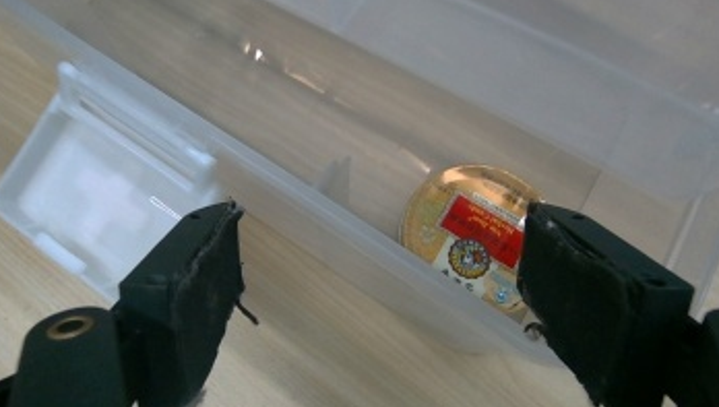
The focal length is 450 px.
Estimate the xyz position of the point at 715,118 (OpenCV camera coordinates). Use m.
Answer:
(0.196, -0.047, 0.253)

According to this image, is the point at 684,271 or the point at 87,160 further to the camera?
the point at 684,271

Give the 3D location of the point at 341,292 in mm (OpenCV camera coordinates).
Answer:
(-9, 42, 214)

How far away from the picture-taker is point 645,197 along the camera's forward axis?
237 mm

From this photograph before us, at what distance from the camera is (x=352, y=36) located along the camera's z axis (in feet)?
0.87

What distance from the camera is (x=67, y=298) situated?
0.680 ft

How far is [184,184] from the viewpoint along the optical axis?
13.6 cm

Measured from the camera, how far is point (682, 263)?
0.23 meters

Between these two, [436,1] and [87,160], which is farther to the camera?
[436,1]

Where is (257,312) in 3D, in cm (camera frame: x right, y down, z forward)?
(-4.8, 5.1, 20.9)

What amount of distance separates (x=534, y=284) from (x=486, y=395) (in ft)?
0.41

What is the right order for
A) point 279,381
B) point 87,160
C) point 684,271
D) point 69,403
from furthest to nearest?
point 684,271 → point 279,381 → point 87,160 → point 69,403

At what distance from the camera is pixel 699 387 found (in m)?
0.07

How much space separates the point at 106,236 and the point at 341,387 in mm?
118

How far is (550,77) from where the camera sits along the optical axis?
260 millimetres

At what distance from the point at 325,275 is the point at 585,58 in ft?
0.65

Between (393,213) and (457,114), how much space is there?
0.07 metres

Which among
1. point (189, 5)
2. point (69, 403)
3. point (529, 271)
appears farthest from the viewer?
point (189, 5)

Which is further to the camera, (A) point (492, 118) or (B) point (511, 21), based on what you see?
(B) point (511, 21)

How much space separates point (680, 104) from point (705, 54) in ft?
0.13

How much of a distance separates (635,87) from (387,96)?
0.464 ft

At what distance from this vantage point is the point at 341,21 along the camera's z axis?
10.57 inches

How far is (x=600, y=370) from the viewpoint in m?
0.08
